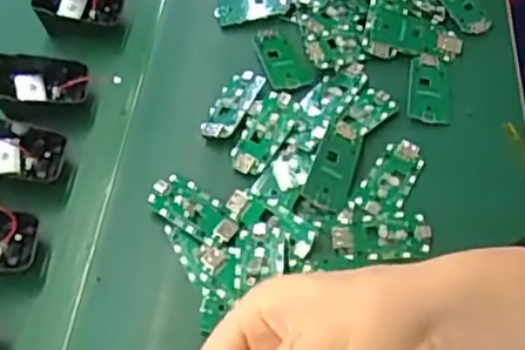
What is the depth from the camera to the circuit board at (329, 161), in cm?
48.5
